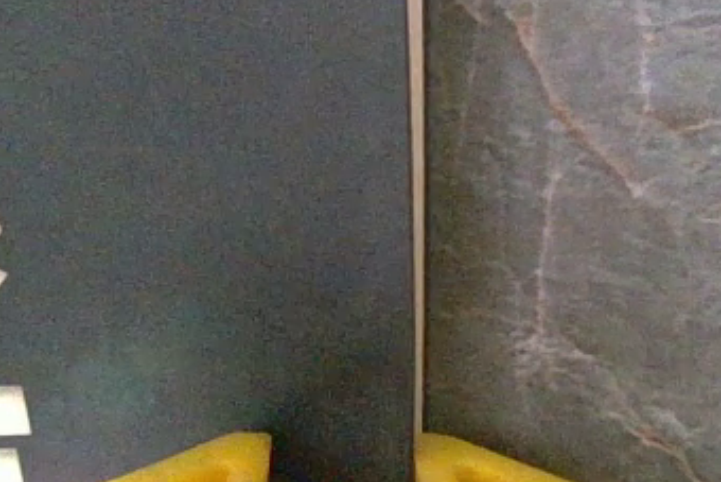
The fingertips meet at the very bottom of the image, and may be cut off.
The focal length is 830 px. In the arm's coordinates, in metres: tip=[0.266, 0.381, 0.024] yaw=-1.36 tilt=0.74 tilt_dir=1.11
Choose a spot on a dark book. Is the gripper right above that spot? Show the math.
Dark book: pixel (43, 9)
Going straight down, the gripper lands at: (355, 472)
Error right in the picture ≈ -0.023 m
Error up in the picture ≈ 0.052 m
Picture right, in the arm's axes = (cos(yaw), sin(yaw)) = (cos(-1.36), sin(-1.36)) = (0.209, -0.978)
Picture up, in the arm's axes = (-sin(yaw), cos(yaw)) = (0.978, 0.209)
Move = error right * picture right + error up * picture up = -0.023 * (0.209, -0.978) + 0.052 * (0.978, 0.209) = (0.046, 0.033) m
New position = tip + move = (0.266, 0.381) + (0.046, 0.033) = (0.312, 0.414) m
Distance to move = sqrt(0.046^2 + 0.033^2) = 0.057 m
Lined up (within 0.02 m)? 0.057 >= 0.02, so no
